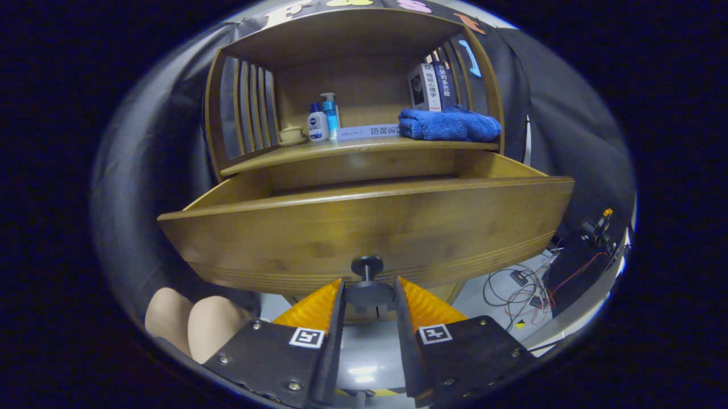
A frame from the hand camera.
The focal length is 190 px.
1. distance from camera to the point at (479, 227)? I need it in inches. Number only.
5.8
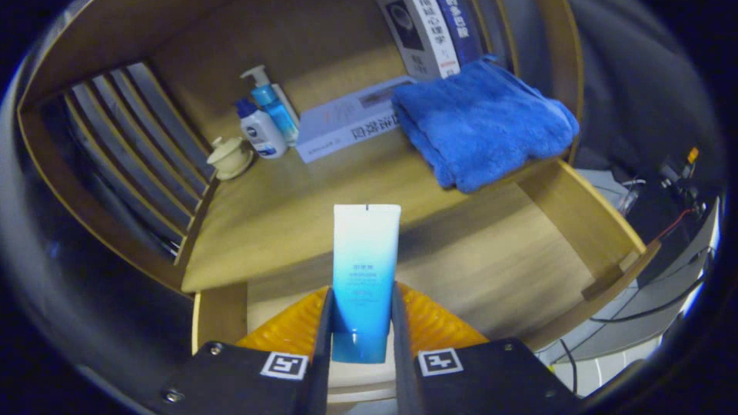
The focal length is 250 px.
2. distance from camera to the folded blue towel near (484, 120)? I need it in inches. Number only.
8.1
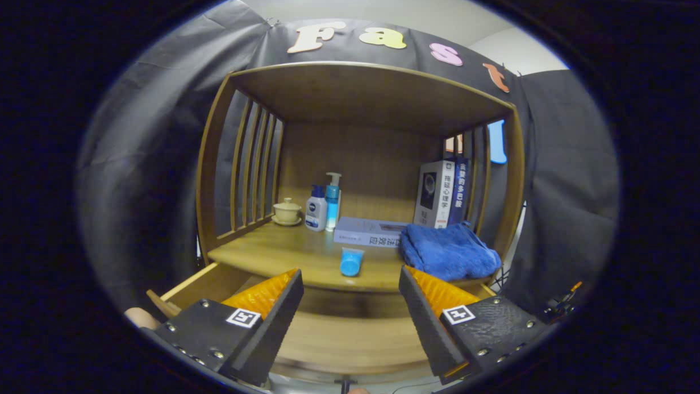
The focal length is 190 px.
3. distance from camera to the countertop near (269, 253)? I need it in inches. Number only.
12.5
